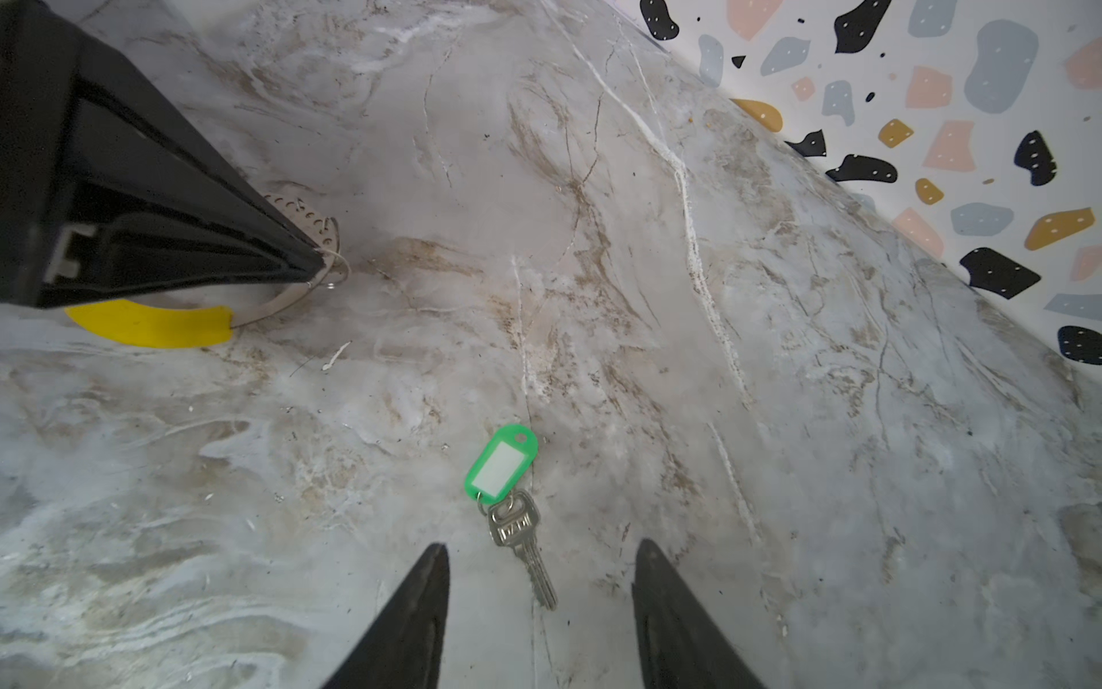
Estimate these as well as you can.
[request] Tell me how wide the green-tagged key is. Use centimetres.
[reply] around 2.2 centimetres
[request] The green-tagged key is how far from the camera, in centimetres?
[reply] around 18.2 centimetres
